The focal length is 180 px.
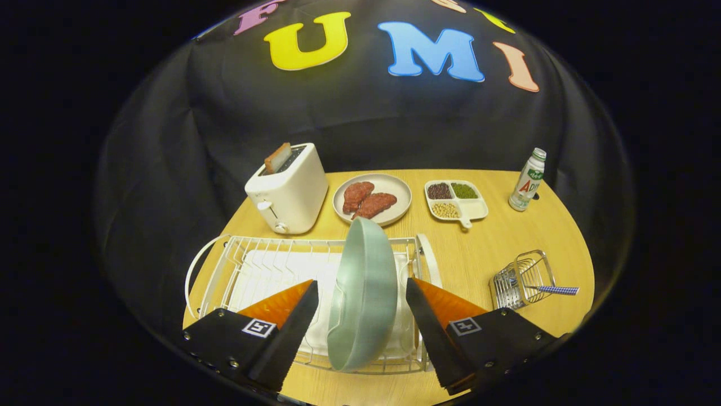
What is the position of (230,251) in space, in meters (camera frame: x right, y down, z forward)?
(-0.294, 0.102, 0.313)

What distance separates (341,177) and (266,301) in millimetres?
534

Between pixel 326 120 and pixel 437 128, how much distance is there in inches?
14.81

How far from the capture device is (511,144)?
52.5cm

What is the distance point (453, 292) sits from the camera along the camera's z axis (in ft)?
0.871

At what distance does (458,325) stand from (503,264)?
32.3 centimetres

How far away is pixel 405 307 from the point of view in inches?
9.93

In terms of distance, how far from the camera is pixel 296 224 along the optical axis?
15.48 inches

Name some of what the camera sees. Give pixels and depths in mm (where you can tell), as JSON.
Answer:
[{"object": "small bottle", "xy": [528, 180]}, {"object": "white toaster", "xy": [288, 194], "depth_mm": 344}, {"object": "small wire basket", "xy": [521, 279]}, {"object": "pale green plate", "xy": [363, 299]}, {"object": "spoon", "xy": [555, 290]}, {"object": "white wire dish rack", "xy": [270, 265]}]

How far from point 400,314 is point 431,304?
0.189 m

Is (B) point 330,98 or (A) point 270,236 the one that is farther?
(B) point 330,98

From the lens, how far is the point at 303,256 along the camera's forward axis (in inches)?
14.00

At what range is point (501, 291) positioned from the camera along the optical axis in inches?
8.67

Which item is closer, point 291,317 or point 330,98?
point 291,317

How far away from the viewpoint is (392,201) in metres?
0.456

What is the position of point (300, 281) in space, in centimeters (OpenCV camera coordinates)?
(-12.4, 15.4, 31.3)

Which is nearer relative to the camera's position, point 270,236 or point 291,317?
point 291,317

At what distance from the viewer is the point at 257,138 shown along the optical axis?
1.912ft
